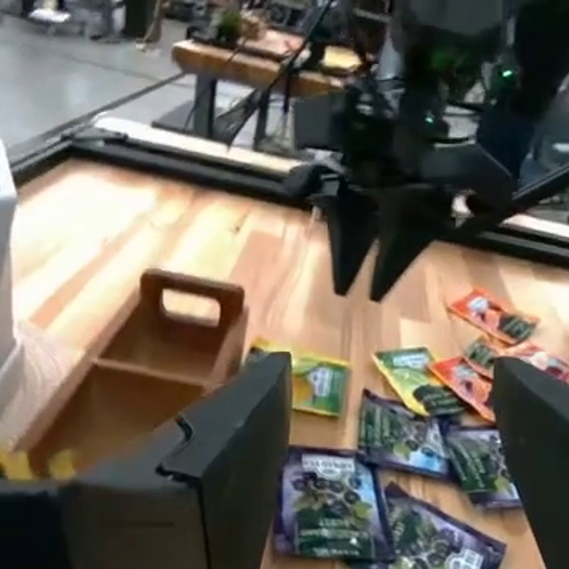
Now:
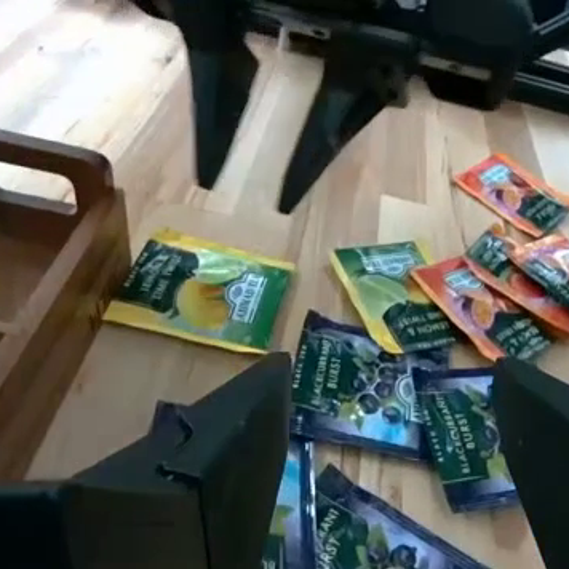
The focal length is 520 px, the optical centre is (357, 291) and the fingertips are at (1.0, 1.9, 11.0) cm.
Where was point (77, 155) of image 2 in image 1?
[228, 288]
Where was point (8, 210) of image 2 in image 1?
[172, 324]
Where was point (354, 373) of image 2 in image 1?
[400, 427]
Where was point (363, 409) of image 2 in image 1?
[409, 449]
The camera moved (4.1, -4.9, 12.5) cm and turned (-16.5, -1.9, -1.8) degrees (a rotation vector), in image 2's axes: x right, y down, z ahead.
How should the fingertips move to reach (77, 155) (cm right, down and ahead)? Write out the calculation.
In image 1: (228, 288)
Lens distortion: small
Corrected for the turn = (228, 288) rotated by (16.5, 1.9, 1.8) degrees = (243, 130)
Parallax in x = 243 - 77 = 166 px
Pixels from centre = 243 - 357 = -114 px
Depth = (focal length * move right - pixels from centre * move ahead) / parallax = (520 * 4.1 - (-114) * 12.5) / 166 = (2132 - (-1425)) / 166 = 3557 / 166 = 21.4 cm
Right of the camera = (x - centre x) * depth / focal length = (77 - 357) * 21.4 / 520 = -11.5 cm
Down from the camera = (y - centre y) * depth / focal length = (155 - 291) * 21.4 / 520 = -5.6 cm
Offset = (right, down, depth) - fingertips = (-11.5, -5.6, 21.4) - (1.0, 1.9, 11.0) = (-12.5, -7.5, 10.4) cm
Between the fingers? no
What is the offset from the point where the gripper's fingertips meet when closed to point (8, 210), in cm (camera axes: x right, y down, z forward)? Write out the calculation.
In image 1: (172, 324)
Lens distortion: small
Corrected for the turn = (172, 324) rotated by (16.5, 1.9, 1.8) degrees = (188, 167)
Parallax in x = 188 - 8 = 180 px
Pixels from centre = 188 - 357 = -169 px
Depth = (focal length * move right - pixels from centre * move ahead) / parallax = (520 * 4.1 - (-169) * 12.5) / 180 = (2132 - (-2112.5)) / 180 = 4244.5 / 180 = 23.6 cm
Right of the camera ≈ -16.0 cm
Down from the camera ≈ -3.8 cm
Offset = (right, down, depth) - fingertips = (-16.0, -3.8, 23.6) - (1.0, 1.9, 11.0) = (-17.0, -5.7, 12.6) cm
Between the fingers? no
